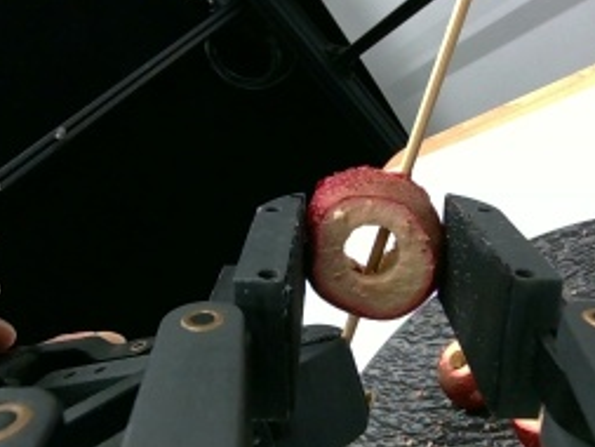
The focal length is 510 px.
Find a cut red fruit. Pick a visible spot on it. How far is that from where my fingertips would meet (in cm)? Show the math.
Where the fingertips would meet: at (375, 240), depth ≈ 11.2 cm
Cut red fruit: at (365, 196), depth ≈ 10.2 cm
Forward = object depth - fingertip depth = 10.2 - 11.2 = -1.0 cm
Right of the fingertips ≈ -0.3 cm
Down from the fingertips ≈ -0.9 cm
Total distance = sqrt(forward^2 + right^2 + down^2) = sqrt((-1.0)^2 + (-0.3)^2 + (-0.9)^2) = 1.4 cm
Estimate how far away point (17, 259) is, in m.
1.156
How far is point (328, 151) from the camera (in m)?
1.738
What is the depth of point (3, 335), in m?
0.155
